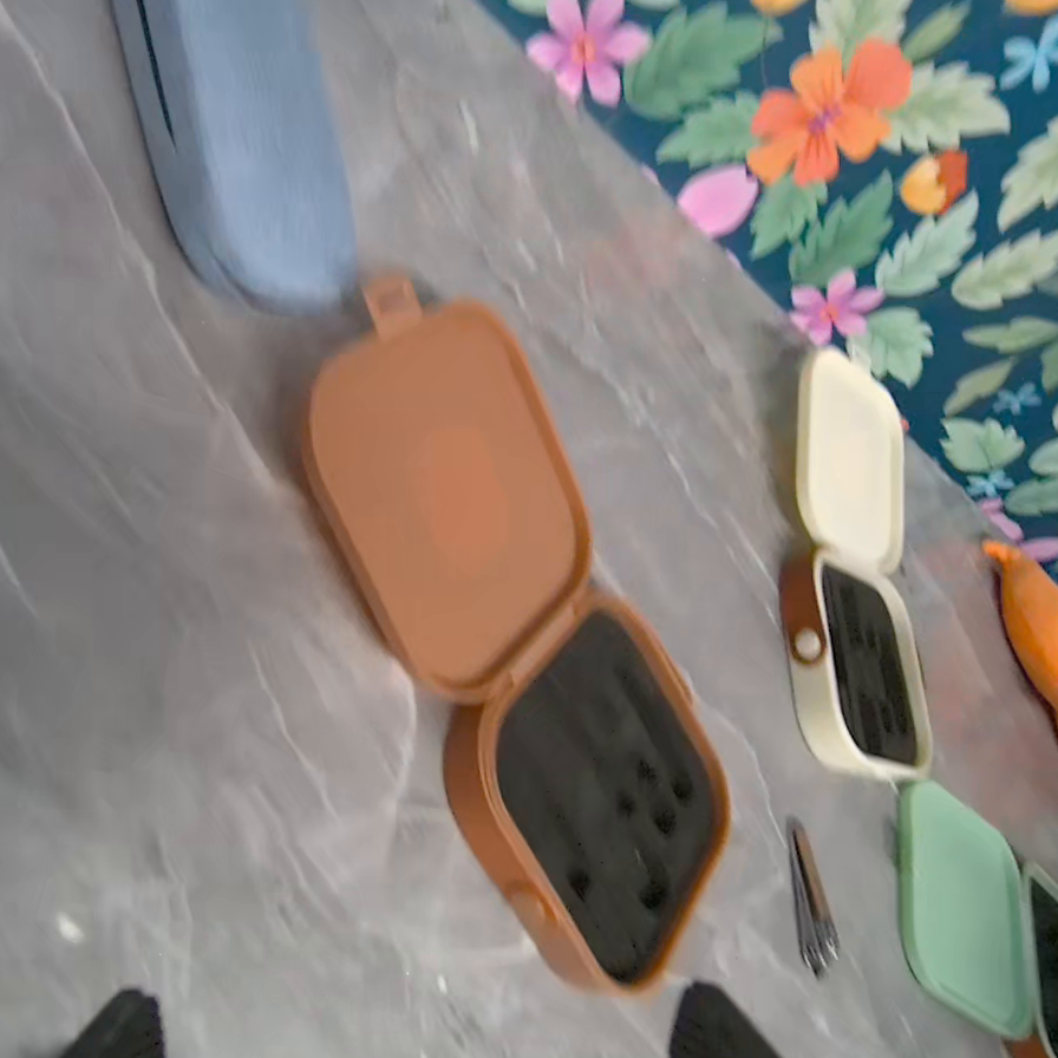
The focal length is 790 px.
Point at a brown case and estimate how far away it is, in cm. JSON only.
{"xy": [436, 456], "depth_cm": 25.4}
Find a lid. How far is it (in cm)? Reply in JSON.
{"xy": [853, 426], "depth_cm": 45.6}
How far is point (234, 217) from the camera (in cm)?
22.7
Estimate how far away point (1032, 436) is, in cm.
59.9
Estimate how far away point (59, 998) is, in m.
0.173
